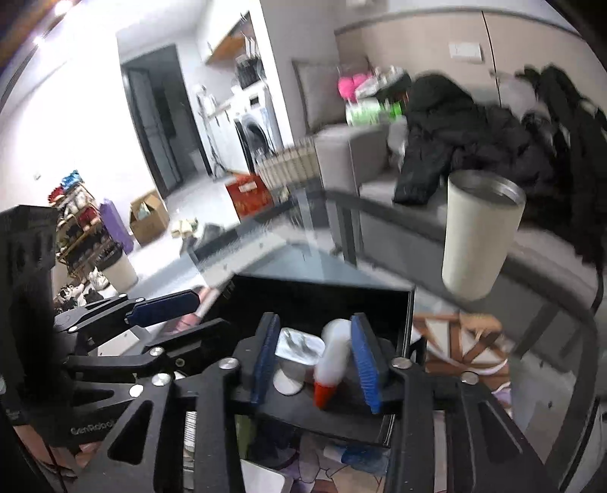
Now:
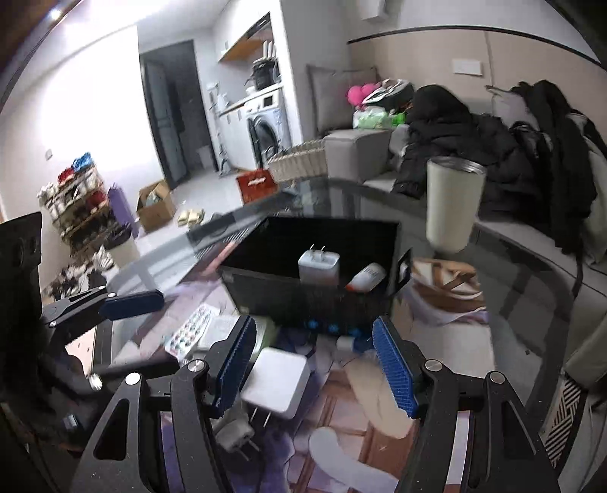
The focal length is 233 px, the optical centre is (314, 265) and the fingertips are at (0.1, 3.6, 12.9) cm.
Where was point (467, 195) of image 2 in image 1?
[500, 234]
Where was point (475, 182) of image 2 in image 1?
[513, 218]
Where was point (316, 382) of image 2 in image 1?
[301, 490]
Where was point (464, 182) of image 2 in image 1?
[497, 218]
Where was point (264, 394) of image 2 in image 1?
out of view
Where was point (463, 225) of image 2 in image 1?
[490, 269]
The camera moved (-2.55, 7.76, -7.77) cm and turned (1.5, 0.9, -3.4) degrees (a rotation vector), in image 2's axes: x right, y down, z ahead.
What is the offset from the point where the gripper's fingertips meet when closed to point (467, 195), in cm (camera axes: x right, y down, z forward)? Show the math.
Same point in image 1: (500, 234)
Lens distortion: too large to triangulate
Depth by eye: about 24.1 cm
Right of the camera: about 19.6 cm
Down from the camera: about -9.0 cm
Offset = (right, down, depth) - fingertips = (19.6, -9.0, 24.1) - (0.1, 3.6, 12.9) = (19.5, -12.6, 11.2) cm
Between the fingers? no
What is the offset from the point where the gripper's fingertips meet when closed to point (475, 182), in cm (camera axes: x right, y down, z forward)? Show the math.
Same point in image 1: (513, 218)
Lens distortion: too large to triangulate
Depth by eye: about 22.9 cm
Right of the camera: about 20.3 cm
Down from the camera: about -10.5 cm
Offset = (right, down, depth) - fingertips = (20.3, -10.5, 22.9) - (0.1, 3.6, 12.9) = (20.2, -14.1, 10.0) cm
Between the fingers? no
